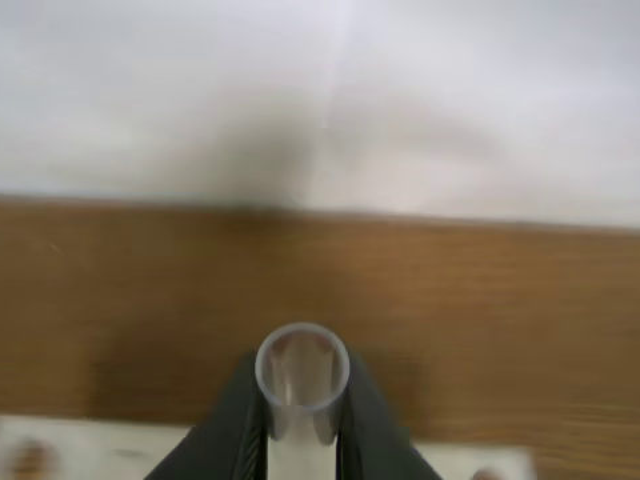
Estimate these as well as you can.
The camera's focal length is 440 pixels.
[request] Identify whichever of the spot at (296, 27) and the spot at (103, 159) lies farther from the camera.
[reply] spot at (103, 159)
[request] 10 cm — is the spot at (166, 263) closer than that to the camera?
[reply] no
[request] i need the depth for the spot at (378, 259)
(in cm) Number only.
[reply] 30.1
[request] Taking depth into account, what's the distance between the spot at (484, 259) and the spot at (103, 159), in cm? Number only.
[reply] 26.3
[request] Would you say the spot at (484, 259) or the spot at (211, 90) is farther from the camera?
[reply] spot at (484, 259)
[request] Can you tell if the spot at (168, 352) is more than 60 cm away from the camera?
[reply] no
